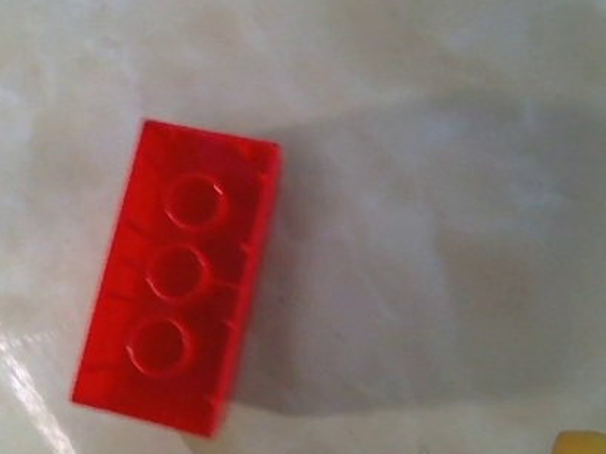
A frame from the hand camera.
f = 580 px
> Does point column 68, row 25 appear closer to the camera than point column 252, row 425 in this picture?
no
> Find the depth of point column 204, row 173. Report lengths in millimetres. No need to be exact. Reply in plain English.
Estimated at 128 millimeters.
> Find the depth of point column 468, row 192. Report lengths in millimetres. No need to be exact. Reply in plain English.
The depth is 147 millimeters.
